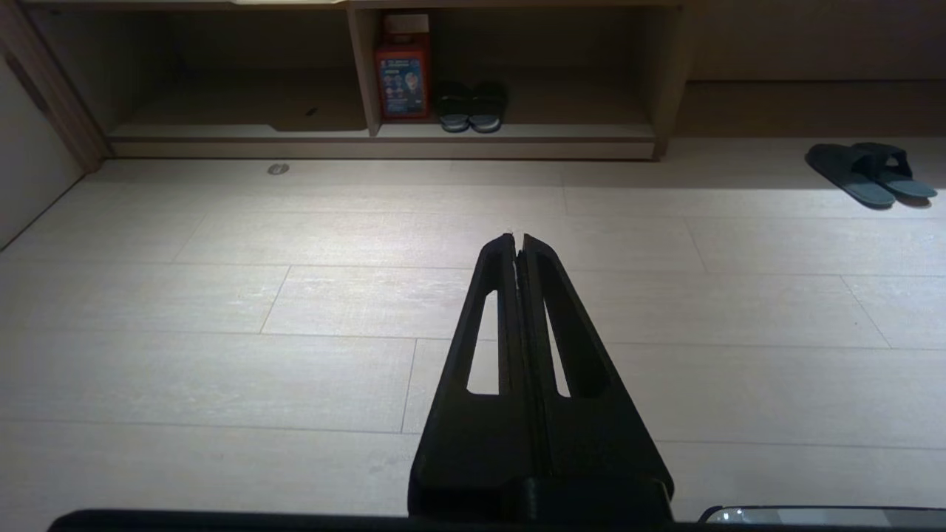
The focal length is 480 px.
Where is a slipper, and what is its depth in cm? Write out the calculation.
Position in the image: (842, 163)
Edge pixels: (818, 144), (895, 199)
Size in the image = sqrt((895 - 818)**2 + (199 - 144)**2) = 95 px
Physical size ~ 24.3 cm
Depth = focal length * physical size / size in the image = 480 * 24.3 / 95 = 122.8 cm
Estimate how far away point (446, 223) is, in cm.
119.4
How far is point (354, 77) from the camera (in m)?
1.634
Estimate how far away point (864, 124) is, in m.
1.487
